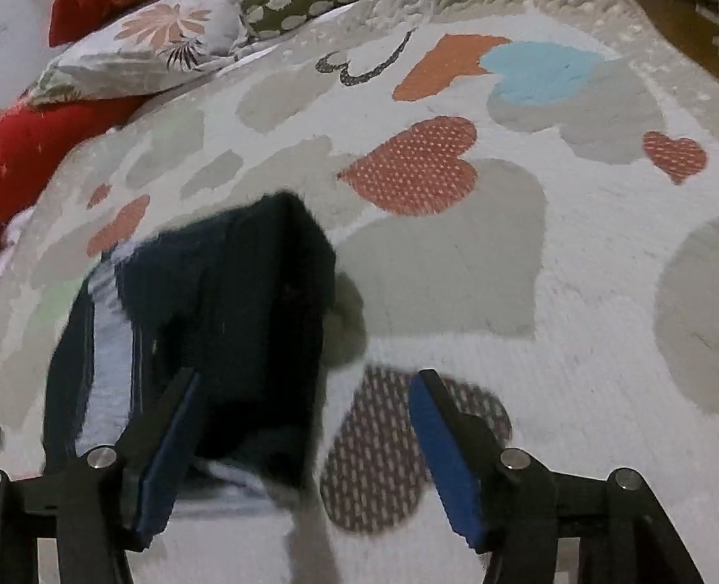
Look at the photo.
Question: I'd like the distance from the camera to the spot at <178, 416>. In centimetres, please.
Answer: 8.7 centimetres

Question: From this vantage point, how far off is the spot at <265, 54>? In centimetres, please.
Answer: 54.7 centimetres

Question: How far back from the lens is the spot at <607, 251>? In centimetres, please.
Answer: 17.2 centimetres

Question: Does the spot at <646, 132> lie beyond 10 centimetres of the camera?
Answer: yes

